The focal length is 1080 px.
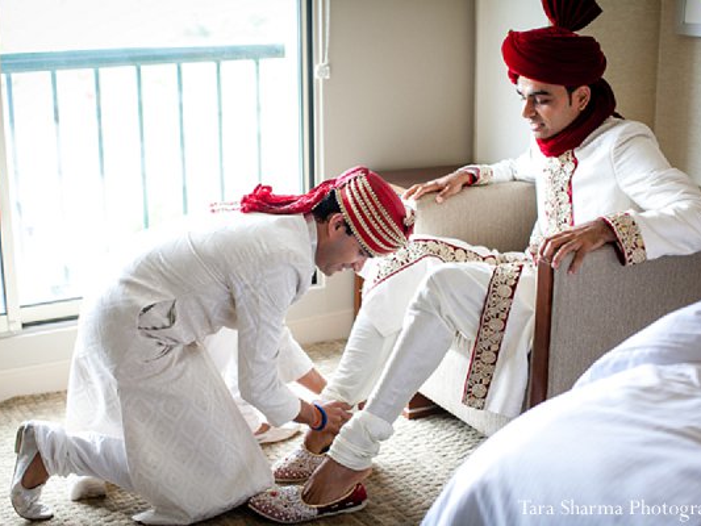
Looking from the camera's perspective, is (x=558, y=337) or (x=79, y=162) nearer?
(x=558, y=337)

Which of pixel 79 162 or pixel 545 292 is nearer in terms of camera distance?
pixel 545 292

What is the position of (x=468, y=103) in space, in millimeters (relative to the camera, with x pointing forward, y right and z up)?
(3977, 437, 590)

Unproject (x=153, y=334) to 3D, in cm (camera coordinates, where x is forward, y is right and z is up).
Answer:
(242, -44, -16)

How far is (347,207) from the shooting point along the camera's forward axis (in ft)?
7.98

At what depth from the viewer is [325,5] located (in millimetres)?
3597

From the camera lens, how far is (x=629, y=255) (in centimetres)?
253

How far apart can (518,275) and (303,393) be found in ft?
2.96

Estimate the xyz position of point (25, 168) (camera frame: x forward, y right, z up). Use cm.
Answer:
(353, -107, 31)

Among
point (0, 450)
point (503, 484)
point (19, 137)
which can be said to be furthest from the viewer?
point (19, 137)

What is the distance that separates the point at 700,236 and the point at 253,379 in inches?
44.2

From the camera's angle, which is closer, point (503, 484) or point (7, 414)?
point (503, 484)

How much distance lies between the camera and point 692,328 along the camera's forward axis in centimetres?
203

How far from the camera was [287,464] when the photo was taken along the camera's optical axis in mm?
2712

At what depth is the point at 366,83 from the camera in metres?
3.75

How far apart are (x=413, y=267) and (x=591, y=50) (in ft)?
2.41

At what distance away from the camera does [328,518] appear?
2.54m

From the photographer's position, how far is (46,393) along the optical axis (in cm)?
338

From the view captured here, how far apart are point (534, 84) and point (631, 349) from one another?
1.00m

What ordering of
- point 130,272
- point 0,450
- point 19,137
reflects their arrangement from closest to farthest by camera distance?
point 130,272
point 0,450
point 19,137

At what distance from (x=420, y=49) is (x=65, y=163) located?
4.26ft

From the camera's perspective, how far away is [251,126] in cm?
385

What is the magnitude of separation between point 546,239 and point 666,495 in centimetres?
102
